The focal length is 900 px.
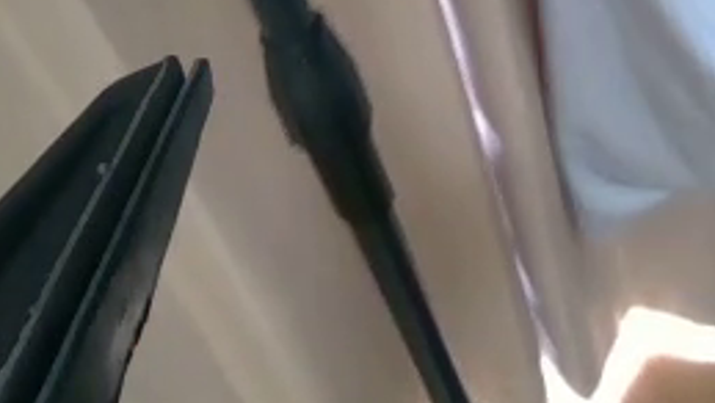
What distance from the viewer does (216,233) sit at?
0.620 m

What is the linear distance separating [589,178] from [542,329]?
205 millimetres

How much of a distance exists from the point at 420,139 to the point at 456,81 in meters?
0.054

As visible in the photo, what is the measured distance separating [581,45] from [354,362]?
368mm

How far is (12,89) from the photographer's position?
1.676 ft

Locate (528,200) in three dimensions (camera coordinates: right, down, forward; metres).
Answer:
(0.129, -0.001, 0.660)

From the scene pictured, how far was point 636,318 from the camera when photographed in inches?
33.75

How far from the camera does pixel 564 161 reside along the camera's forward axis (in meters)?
0.637

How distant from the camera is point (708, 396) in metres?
0.935

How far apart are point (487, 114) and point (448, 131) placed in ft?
0.092

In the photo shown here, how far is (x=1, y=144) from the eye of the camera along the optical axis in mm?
538

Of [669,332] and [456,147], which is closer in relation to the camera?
[456,147]

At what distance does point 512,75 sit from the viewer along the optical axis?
0.568 m

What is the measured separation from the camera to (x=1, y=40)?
1.598 feet

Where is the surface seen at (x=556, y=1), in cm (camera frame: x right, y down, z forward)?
(11.7, -11.7, 50.5)

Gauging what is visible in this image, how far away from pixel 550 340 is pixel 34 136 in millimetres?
478

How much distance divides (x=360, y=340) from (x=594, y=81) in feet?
1.057

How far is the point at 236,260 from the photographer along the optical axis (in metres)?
0.644

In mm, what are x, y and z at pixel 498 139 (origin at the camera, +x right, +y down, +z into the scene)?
(99, -43, 612)

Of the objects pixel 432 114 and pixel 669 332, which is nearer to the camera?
pixel 432 114
